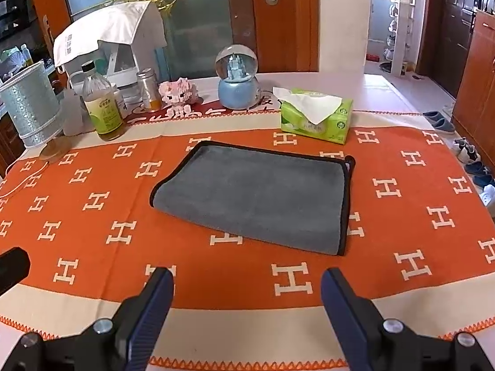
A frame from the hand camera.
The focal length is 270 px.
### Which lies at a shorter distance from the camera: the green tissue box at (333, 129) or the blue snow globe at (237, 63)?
The green tissue box.

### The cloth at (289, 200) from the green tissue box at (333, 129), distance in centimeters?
~18.3 cm.

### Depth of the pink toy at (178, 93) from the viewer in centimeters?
~60.6 cm.

